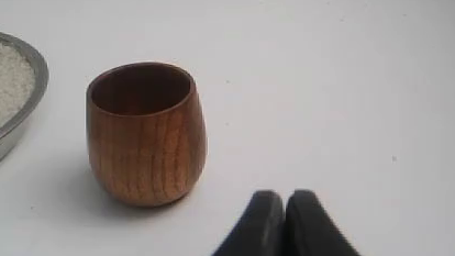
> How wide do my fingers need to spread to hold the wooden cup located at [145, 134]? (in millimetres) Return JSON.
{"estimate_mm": 71}
